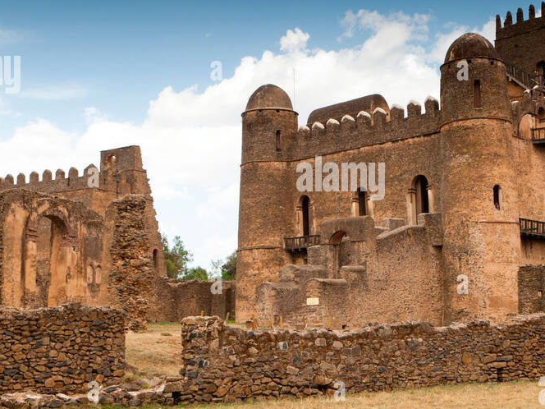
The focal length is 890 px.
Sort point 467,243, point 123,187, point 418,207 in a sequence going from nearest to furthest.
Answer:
point 467,243 < point 418,207 < point 123,187

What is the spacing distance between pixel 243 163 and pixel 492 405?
32708mm

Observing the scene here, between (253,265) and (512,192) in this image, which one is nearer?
(512,192)

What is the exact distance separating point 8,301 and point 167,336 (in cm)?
375

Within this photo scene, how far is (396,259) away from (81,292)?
13391mm

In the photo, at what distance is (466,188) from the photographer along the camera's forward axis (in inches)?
1274

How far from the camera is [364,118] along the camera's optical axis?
41.5 metres

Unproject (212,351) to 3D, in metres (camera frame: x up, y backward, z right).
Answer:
(-1.97, -12.00, -0.79)

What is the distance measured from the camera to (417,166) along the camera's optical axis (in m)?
38.5

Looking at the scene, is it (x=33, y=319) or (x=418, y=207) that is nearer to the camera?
(x=33, y=319)

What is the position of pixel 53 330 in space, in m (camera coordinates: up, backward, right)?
(-1.81, -12.98, -3.12)

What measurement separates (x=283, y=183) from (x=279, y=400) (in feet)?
102

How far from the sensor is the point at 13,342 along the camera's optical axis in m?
12.8

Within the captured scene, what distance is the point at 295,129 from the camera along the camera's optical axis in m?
43.7

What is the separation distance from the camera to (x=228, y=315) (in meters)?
40.6

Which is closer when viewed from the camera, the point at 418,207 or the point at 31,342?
the point at 31,342

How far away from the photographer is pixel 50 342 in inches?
509

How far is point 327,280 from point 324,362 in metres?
18.7

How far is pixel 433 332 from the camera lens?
45.7 feet

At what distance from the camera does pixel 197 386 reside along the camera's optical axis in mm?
11828

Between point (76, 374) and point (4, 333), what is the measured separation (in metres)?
1.17

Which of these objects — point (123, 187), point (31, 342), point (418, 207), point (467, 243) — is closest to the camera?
point (31, 342)

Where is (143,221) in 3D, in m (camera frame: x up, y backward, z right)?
(-0.42, -22.34, -3.19)
